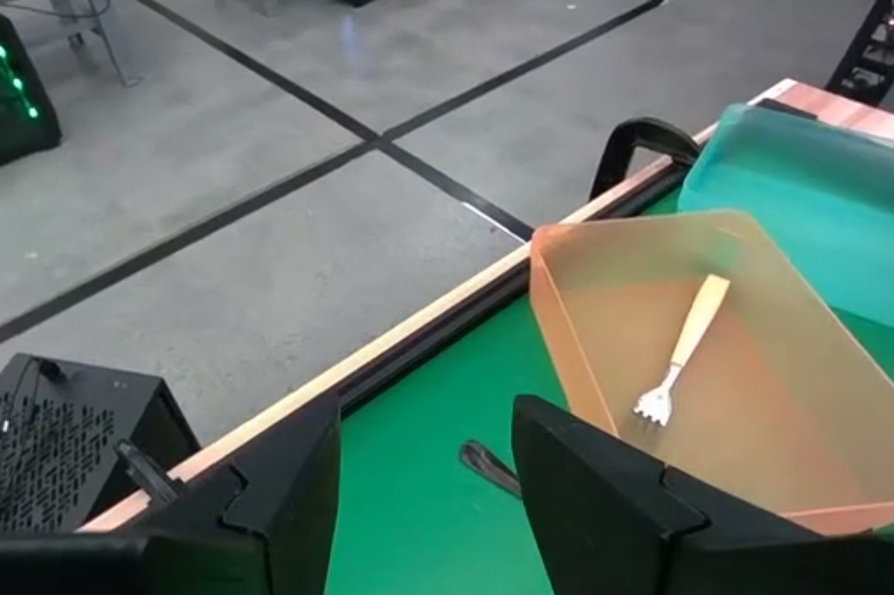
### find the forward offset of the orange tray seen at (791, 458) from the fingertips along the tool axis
About 24.1 centimetres, forward only.

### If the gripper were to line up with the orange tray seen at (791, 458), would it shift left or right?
Right, as far as I can tell.

